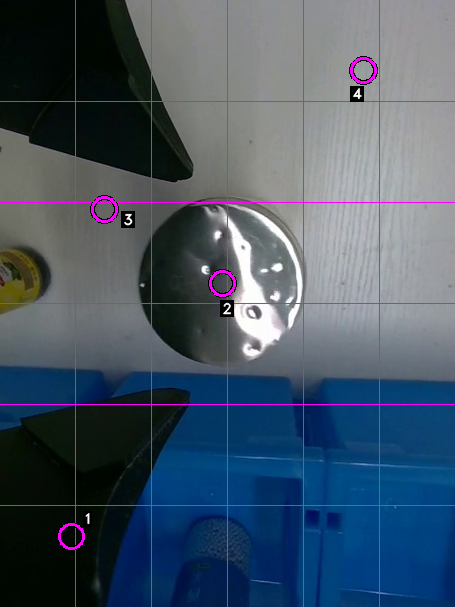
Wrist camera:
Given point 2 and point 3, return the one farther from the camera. Point 3 is further.
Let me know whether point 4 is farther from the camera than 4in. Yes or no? yes
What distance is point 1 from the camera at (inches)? I'd estimate 2.2in.
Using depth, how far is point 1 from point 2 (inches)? Approximately 3.3in.
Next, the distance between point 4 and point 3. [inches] I'd say 7.7in.
